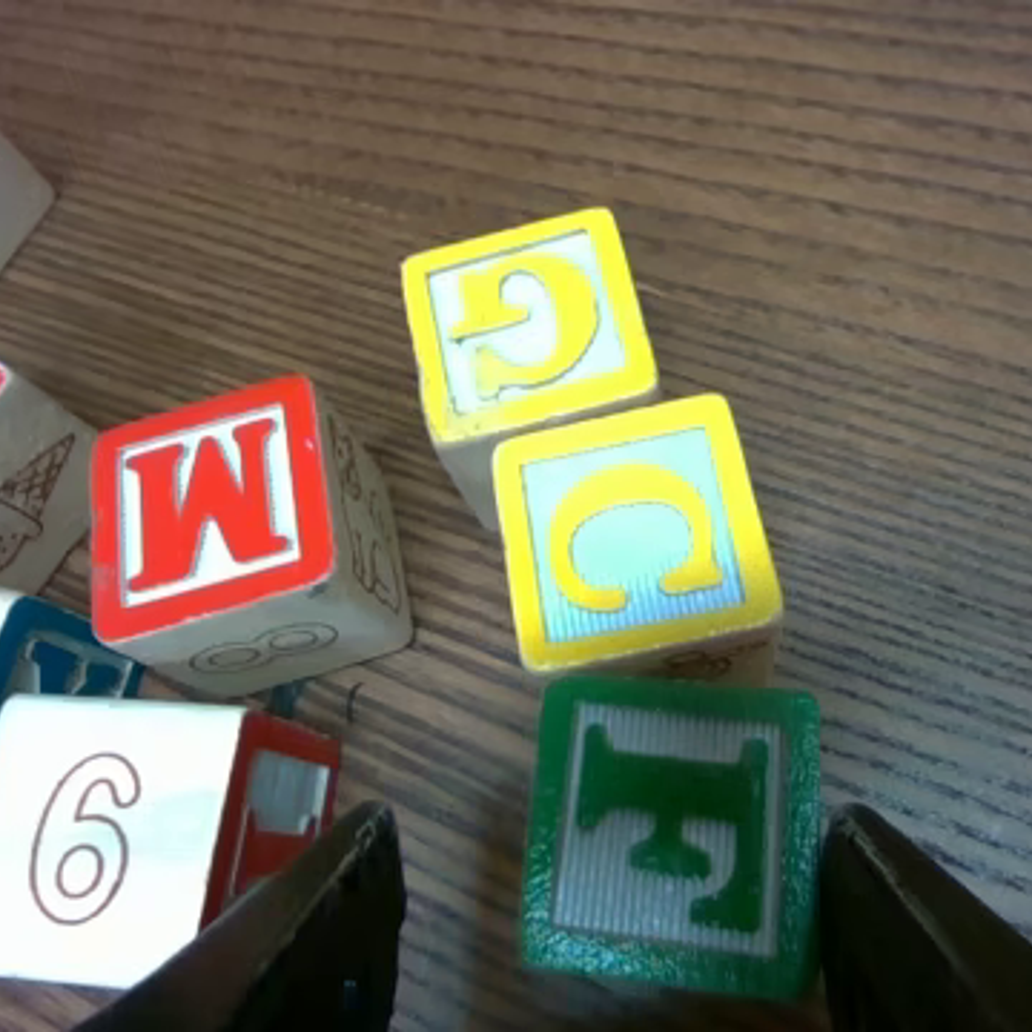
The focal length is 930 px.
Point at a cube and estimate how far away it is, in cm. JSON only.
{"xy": [520, 299], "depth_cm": 12.2}
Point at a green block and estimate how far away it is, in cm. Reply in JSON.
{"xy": [675, 804], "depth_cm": 9.6}
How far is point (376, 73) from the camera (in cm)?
18.3
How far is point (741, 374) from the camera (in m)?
0.15
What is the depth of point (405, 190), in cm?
17.1
